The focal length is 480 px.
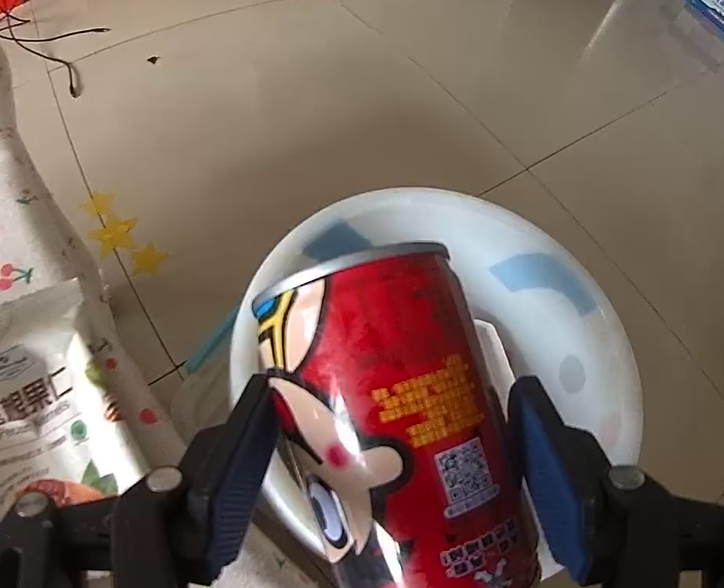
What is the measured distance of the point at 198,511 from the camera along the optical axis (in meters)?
0.073

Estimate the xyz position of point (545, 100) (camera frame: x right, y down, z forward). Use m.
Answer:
(0.365, -0.386, 0.843)

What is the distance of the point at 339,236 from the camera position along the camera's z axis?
0.222m

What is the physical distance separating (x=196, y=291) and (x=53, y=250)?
345 millimetres

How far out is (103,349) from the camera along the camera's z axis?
0.154 metres

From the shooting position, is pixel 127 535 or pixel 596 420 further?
pixel 596 420

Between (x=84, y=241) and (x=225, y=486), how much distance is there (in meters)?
0.538

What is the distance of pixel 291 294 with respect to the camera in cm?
9.5

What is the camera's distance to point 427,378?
0.089 metres

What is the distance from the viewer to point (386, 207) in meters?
0.228

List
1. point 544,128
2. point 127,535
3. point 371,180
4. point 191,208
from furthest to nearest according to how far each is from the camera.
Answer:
point 544,128
point 371,180
point 191,208
point 127,535

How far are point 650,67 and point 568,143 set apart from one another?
679 mm

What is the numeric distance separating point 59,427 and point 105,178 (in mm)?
520

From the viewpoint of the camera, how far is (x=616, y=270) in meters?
0.663

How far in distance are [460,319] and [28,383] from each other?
0.144m

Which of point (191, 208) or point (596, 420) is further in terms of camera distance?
point (191, 208)

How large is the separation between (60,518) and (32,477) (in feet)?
0.265

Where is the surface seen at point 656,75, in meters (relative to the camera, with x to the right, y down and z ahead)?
(0.852, -0.630, 1.082)

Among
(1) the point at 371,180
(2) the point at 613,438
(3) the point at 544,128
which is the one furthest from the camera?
(3) the point at 544,128

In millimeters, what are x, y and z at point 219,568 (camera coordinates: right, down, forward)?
(-25, 48, 71)

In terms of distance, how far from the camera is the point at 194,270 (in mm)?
523

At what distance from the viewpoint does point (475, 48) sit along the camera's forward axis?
881 mm

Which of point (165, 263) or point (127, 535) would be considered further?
point (165, 263)
